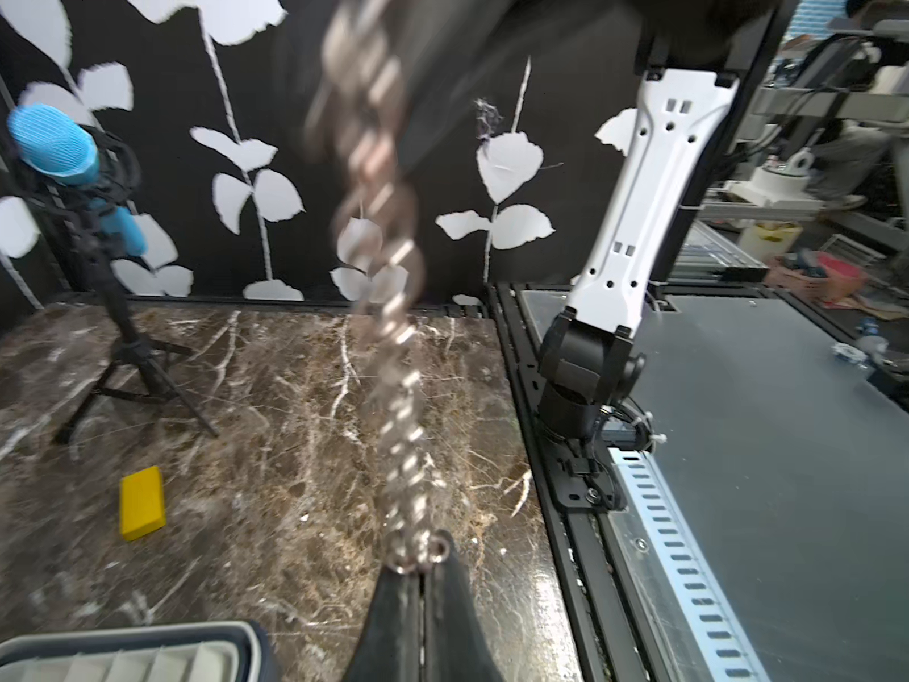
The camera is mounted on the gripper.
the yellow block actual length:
59 mm.
